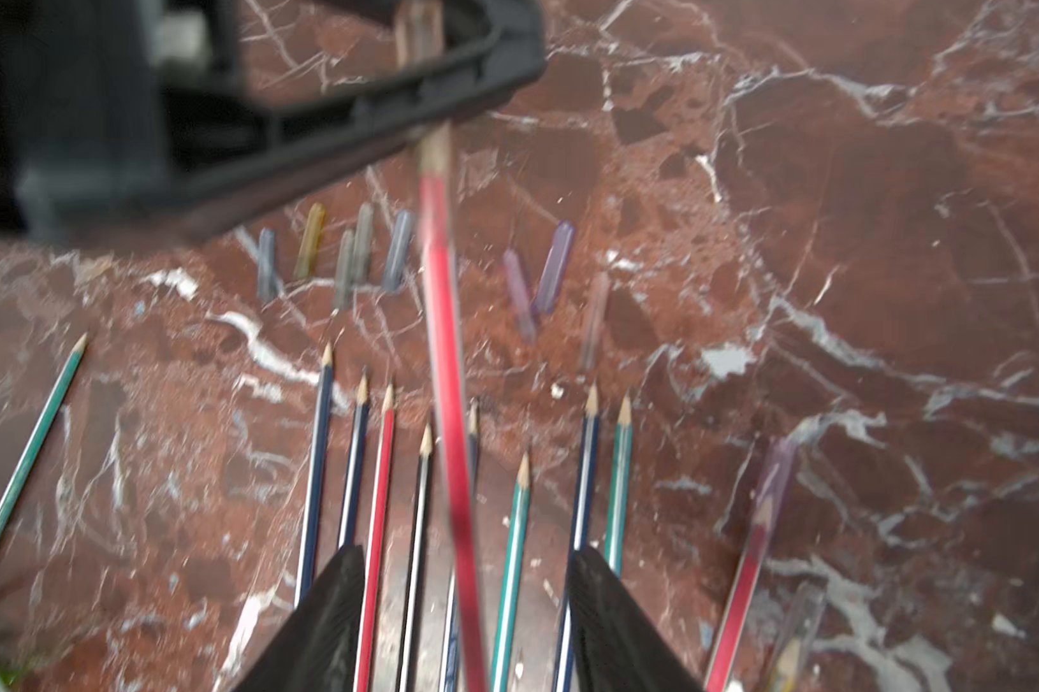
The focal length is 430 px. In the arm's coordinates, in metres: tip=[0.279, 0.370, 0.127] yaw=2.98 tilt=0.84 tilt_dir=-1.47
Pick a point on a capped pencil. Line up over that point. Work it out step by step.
Capped pencil: pixel (749, 563)
Going straight down, the gripper lands at: (534, 521)
Gap right in the picture ≈ 0.086 m
Gap up in the picture ≈ -0.012 m
Picture right, in the arm's axes = (cos(yaw), sin(yaw)) = (cos(2.98), sin(2.98)) = (-0.987, 0.161)
Picture up, in the arm's axes = (-sin(yaw), cos(yaw)) = (-0.161, -0.987)
Move = gap right × picture right + gap up × picture up = 0.086 × (-0.987, 0.161) + (-0.012) × (-0.161, -0.987) = (-0.083, 0.026) m
Target = tip + move = (0.279, 0.370) + (-0.083, 0.026) = (0.196, 0.396) m
Distance to move = √((-0.083)² + 0.026²) = 0.087 m
Lined up already (within 0.02 m)? 0.087 ≥ 0.02, so no
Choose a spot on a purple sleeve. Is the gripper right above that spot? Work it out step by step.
Purple sleeve: pixel (779, 469)
Going straight down, the gripper lands at: (534, 521)
Gap right in the picture ≈ 0.104 m
Gap up in the picture ≈ 0.021 m
Picture right, in the arm's axes = (cos(yaw), sin(yaw)) = (cos(2.98), sin(2.98)) = (-0.987, 0.161)
Picture up, in the arm's axes = (-sin(yaw), cos(yaw)) = (-0.161, -0.987)
Move = gap right × picture right + gap up × picture up = 0.104 × (-0.987, 0.161) + 0.021 × (-0.161, -0.987) = (-0.106, -0.004) m
Target = tip + move = (0.279, 0.370) + (-0.106, -0.004) = (0.173, 0.366) m
Distance to move = √((-0.106)² + (-0.004)²) = 0.106 m
Lined up (within 0.02 m)? 0.106 ≥ 0.02, so no
